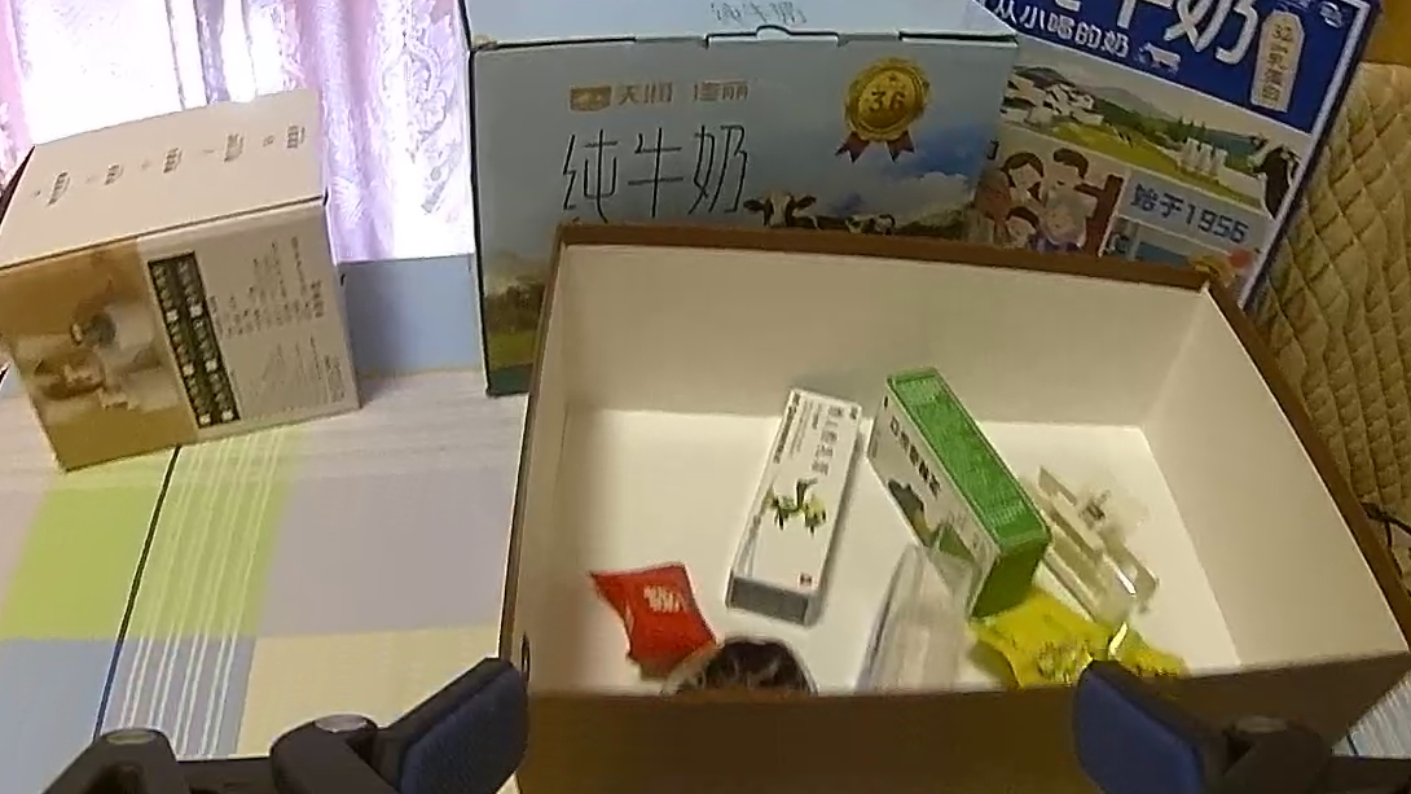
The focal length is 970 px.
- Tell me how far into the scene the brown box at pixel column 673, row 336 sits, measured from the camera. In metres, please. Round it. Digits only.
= 0.48
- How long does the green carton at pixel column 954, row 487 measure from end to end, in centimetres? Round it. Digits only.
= 12
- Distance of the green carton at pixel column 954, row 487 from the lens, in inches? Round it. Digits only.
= 17
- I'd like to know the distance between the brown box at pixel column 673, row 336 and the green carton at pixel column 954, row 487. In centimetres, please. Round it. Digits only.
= 16
